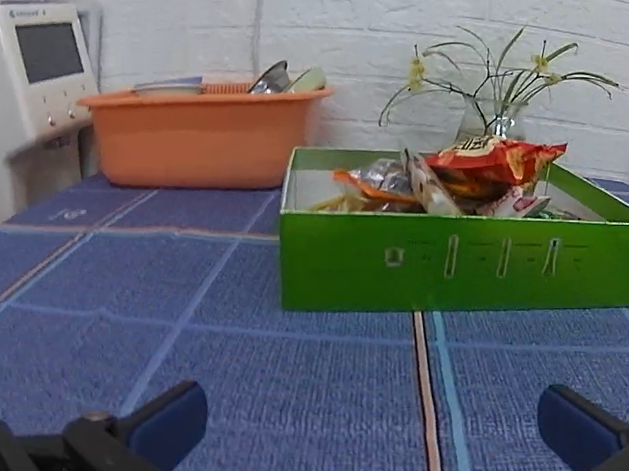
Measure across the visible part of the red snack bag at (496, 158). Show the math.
True size ≈ 3.3 cm
Edges: (496, 137), (496, 182)
Size in pixels = 182 - 137 = 45 px
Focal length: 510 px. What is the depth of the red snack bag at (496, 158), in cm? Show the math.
Depth = focal length × true size / size in pixels = 510 × 3.3 / 45 = 37.4 cm
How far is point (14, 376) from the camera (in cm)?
23.2
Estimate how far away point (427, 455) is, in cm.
21.7
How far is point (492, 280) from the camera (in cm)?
33.5
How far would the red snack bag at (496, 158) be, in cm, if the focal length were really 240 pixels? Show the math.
Depth = focal length × true size / size in pixels = 240 × 3.3 / 45 = 17.6 cm
